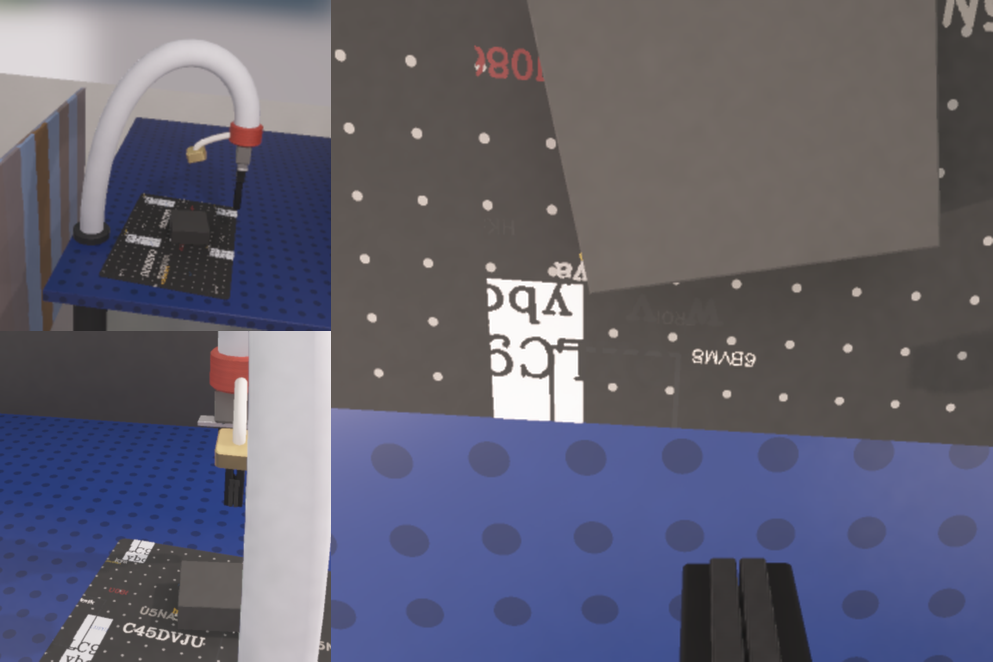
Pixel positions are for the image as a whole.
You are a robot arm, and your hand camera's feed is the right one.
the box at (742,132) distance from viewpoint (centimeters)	16.2
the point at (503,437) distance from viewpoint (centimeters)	24.3
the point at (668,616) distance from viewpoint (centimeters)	26.8
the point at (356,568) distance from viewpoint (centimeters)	26.9
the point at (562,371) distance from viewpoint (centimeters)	23.1
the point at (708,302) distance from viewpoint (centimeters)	21.8
